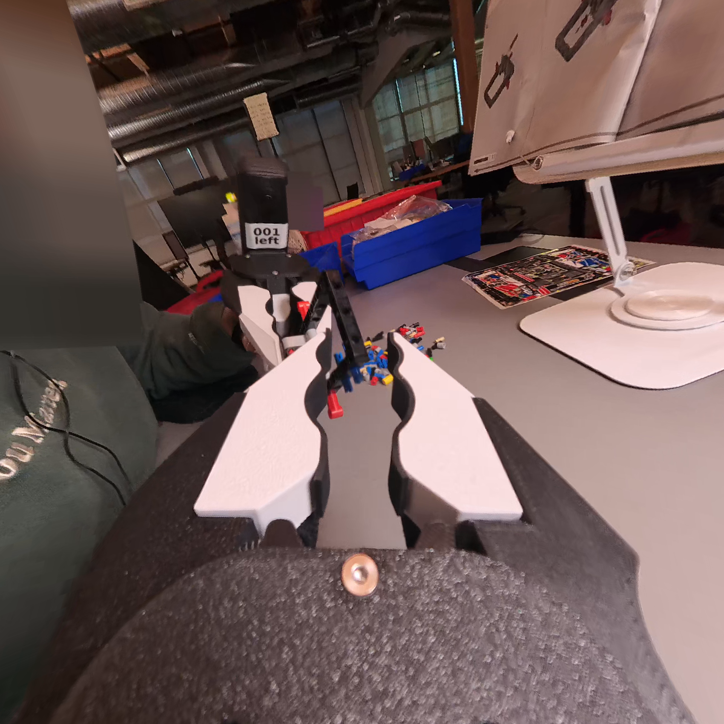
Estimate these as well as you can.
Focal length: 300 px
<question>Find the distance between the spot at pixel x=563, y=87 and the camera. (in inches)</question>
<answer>It's 11.0 in away.</answer>
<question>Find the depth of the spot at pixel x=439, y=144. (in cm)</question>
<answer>453.5 cm, roughly.</answer>
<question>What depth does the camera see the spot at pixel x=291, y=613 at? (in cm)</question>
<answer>Roughly 4.5 cm from the viewpoint.</answer>
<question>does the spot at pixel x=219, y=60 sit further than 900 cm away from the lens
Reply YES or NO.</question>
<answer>NO</answer>
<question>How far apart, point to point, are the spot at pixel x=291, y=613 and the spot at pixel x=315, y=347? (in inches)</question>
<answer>Roughly 3.3 in in a straight line.</answer>
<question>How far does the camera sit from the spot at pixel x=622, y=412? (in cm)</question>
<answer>It's 22.5 cm away.</answer>
